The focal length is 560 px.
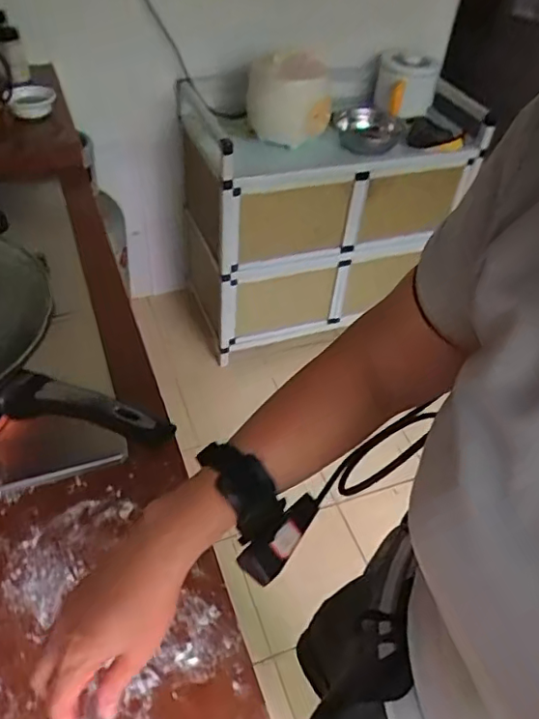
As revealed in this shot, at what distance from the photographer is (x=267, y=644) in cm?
124.4

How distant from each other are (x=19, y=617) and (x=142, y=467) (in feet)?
0.64

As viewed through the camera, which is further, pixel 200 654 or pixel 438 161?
pixel 438 161

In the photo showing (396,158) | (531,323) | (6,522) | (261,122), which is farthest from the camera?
(396,158)

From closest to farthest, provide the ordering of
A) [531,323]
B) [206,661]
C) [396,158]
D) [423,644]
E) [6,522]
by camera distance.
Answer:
1. [531,323]
2. [423,644]
3. [206,661]
4. [6,522]
5. [396,158]

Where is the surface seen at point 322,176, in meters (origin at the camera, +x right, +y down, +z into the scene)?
(0.139, -0.485, 1.494)

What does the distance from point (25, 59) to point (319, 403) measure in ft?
4.28

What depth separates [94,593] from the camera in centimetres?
37.5

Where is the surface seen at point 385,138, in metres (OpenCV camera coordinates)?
(0.313, -0.593, 1.516)

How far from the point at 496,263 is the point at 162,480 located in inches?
20.67

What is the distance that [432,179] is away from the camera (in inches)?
64.48

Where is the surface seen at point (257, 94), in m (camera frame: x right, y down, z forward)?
(-0.030, -0.651, 1.384)

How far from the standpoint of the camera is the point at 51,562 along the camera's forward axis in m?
0.58

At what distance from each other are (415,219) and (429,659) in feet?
5.09

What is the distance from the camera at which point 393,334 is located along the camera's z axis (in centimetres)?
37.5

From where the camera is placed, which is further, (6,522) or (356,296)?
(356,296)

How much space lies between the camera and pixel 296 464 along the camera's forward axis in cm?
41.7

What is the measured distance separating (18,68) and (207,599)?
129.1 cm

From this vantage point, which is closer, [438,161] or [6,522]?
[6,522]

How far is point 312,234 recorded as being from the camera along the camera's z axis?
1603 millimetres

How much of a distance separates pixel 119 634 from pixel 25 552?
27.3 centimetres

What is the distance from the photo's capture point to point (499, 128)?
1.59m

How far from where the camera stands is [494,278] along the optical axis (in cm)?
24.1
